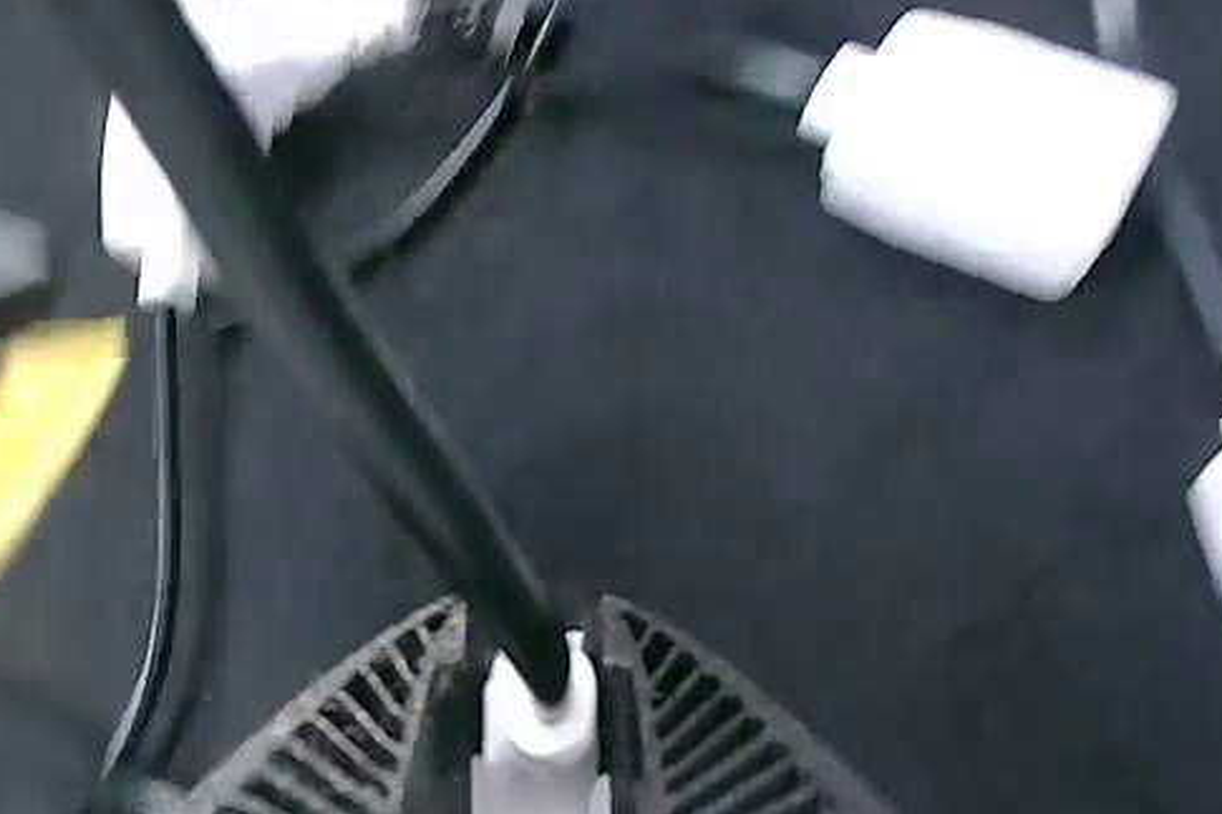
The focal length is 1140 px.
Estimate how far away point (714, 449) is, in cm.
21.1
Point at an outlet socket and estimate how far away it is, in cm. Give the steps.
Position in the image: (981, 147)
Edges: (818, 83), (1129, 202)
Apparent size = √((1129 - 818)² + (202 - 83)²) = 333 px
True size ≈ 5.7 cm
Distance from the camera = focal length × true size / apparent size = 1140 × 5.7 / 333 = 19.5 cm
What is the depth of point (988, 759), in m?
0.19
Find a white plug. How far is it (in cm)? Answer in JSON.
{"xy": [542, 797], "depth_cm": 11.8}
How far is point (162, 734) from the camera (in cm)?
22.1
